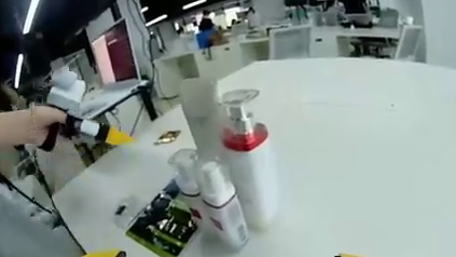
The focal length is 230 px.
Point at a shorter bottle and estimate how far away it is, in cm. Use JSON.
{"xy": [222, 205], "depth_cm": 21.3}
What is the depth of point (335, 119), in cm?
45.4
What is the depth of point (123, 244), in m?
0.300
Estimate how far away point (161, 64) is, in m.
3.538
